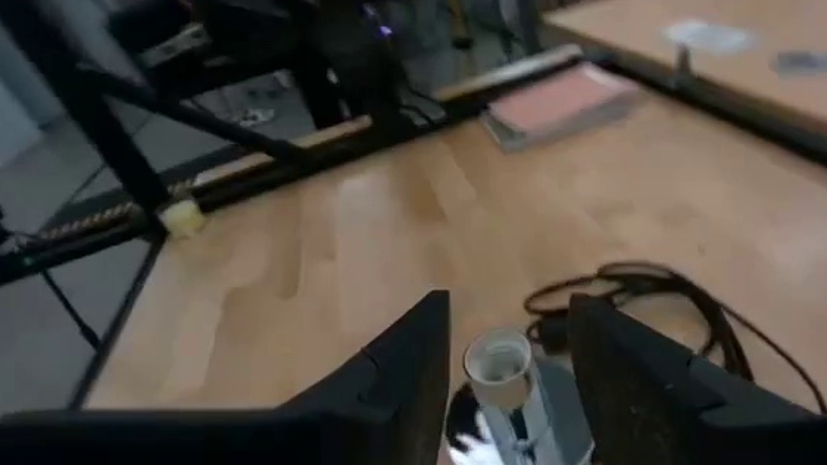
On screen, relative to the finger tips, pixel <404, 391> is lower.
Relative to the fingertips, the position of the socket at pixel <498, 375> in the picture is lower.
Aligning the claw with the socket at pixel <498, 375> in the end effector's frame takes 0.3 inches right and 4.6 inches down.
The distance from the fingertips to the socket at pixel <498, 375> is 6.6 inches.
